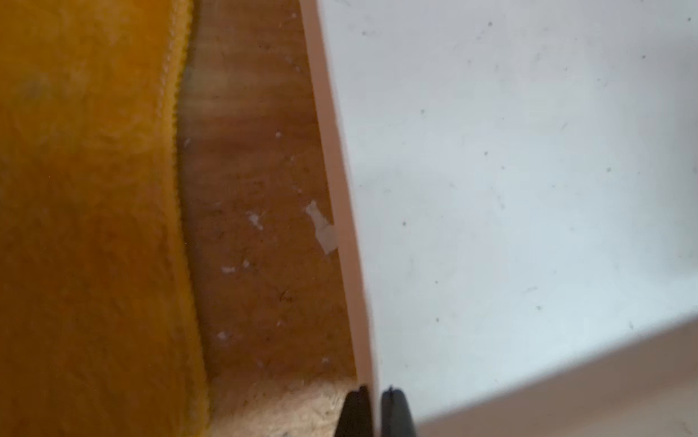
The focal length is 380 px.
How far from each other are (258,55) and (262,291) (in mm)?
80

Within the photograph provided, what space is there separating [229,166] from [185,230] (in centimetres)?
2.5

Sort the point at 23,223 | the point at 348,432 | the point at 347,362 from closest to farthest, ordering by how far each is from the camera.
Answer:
the point at 348,432, the point at 23,223, the point at 347,362

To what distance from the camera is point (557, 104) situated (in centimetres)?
14.0

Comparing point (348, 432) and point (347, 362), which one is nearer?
point (348, 432)

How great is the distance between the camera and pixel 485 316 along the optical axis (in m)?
0.139

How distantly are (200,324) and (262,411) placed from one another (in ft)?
0.117

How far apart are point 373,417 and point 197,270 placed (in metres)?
0.079

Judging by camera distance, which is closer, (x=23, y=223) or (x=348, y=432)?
(x=348, y=432)

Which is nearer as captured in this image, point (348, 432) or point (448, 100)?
point (348, 432)

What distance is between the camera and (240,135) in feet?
0.450

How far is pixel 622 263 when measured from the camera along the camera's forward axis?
0.496ft

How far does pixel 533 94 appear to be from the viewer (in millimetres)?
138

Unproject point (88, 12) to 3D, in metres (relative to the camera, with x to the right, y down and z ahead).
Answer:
(-0.081, -0.060, 0.120)

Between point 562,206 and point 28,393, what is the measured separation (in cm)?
18.4

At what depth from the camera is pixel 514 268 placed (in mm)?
139

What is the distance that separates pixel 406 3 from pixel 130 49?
92 mm

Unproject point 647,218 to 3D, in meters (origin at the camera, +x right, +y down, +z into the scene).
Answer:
(0.126, 0.000, 0.153)

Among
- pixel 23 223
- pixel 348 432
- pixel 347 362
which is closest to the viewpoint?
pixel 348 432

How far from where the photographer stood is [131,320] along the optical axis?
125mm

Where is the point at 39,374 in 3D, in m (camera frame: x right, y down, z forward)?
(-0.090, 0.042, 0.120)

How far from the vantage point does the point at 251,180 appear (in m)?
0.138

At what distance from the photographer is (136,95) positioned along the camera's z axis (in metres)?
0.124
